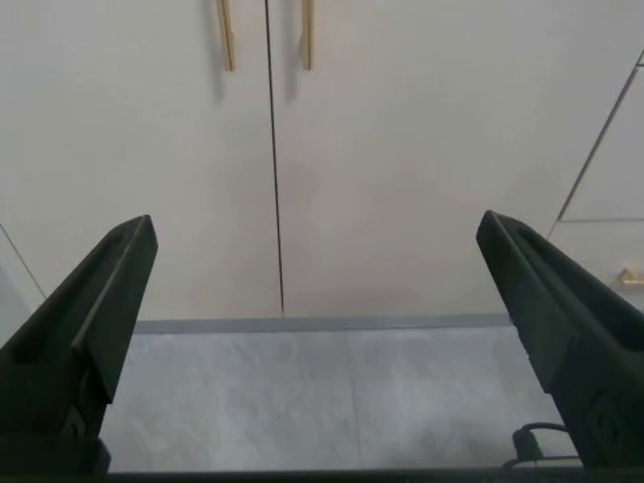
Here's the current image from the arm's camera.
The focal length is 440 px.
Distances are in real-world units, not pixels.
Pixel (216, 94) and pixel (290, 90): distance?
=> 8.6 centimeters.
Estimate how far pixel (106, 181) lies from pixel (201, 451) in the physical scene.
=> 48.5 centimeters.
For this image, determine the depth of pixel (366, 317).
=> 89.2 centimeters.
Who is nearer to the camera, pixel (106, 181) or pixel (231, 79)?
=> Pixel (231, 79).
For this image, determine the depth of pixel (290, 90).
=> 50.2 centimeters.
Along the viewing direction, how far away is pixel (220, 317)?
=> 79.0 centimeters.
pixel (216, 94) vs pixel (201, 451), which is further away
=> Pixel (201, 451).
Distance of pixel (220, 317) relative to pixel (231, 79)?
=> 45.0 centimeters.
